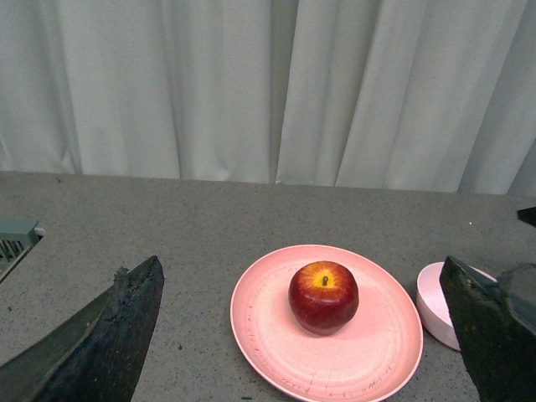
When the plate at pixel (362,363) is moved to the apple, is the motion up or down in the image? up
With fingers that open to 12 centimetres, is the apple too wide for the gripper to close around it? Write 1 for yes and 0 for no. 0
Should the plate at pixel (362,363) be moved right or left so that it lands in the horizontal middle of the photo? left
